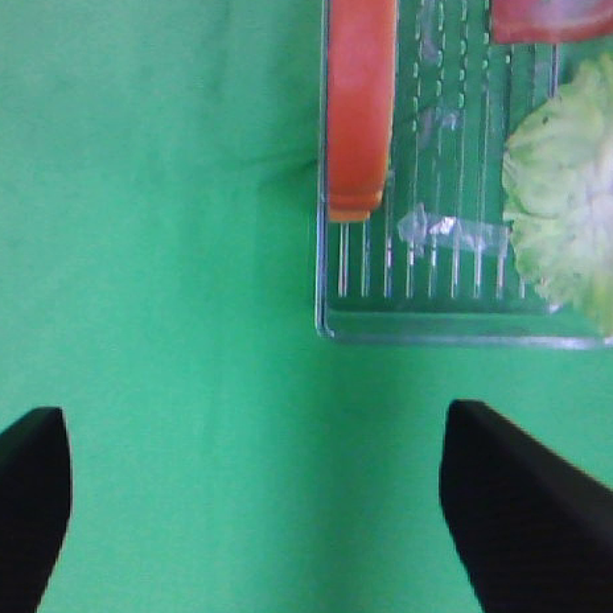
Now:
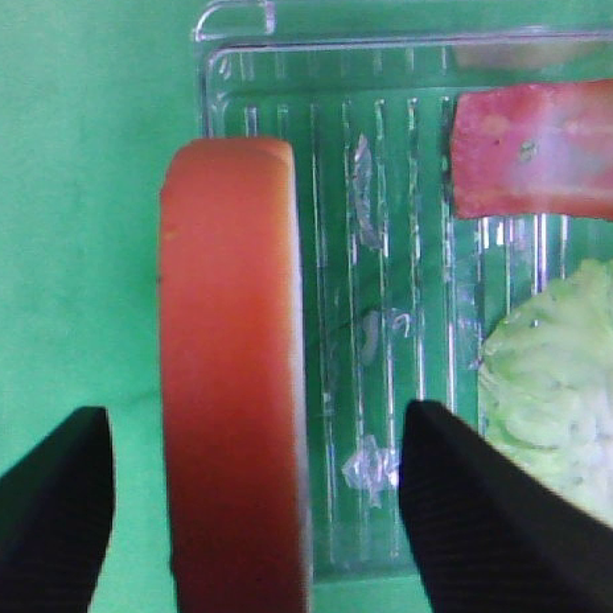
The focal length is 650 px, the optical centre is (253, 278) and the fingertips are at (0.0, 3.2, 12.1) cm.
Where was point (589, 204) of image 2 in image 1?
[588, 27]
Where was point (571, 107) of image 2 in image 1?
out of view
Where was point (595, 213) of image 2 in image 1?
[592, 33]
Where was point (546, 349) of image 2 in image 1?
[553, 140]
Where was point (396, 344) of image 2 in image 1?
[445, 136]
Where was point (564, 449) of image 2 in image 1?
[563, 216]
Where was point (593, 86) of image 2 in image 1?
out of view
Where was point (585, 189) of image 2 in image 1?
[586, 18]
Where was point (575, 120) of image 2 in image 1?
out of view
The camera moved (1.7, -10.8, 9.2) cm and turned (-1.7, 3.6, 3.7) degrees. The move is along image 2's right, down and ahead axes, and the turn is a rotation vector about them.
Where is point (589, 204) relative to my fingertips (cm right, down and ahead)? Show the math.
In image 1: (588, 27)
Lens distortion: small
With the camera's turn undone = (588, 27) rotated by (1.7, -3.6, -3.7) degrees = (525, -7)
Parallax in y = -7 - 204 = -211 px
Pixels from centre = -7 - 278 = -285 px
Depth = (focal length × move down - pixels from centre × move ahead) / parallax = (650 × (-10.8) - (-285) × 9.2) / (-211) = (-7020 - (-2622)) / (-211) = -4398 / (-211) = 20.8 cm
Right of the camera = (x - centre x) × depth / focal length = (589 - 253) × 20.8 / 650 = 10.8 cm
Down from the camera = (y - centre y) × depth / focal length = (204 - 278) × 20.8 / 650 = -2.4 cm
From the fingertips = (right, down, depth) - fingertips = (10.8, -2.4, 20.8) - (0.0, 3.2, 12.1) = (10.8, -5.6, 8.7) cm
Between the fingers? no
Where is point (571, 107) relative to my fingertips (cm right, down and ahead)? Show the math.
In image 1: out of view, so can't triangulate
Depth ≈ 21.7 cm
Right of the camera = (x - centre x) × depth / focal length = (571 - 253) × 21.7 / 650 = 10.6 cm
Down from the camera = (y - centre y) × depth / focal length = (107 - 278) × 21.7 / 650 = -5.7 cm
From the fingertips = (right, down, depth) - fingertips = (10.6, -5.7, 21.7) - (0.0, 3.2, 12.1) = (10.6, -8.9, 9.6) cm
Between the fingers? no
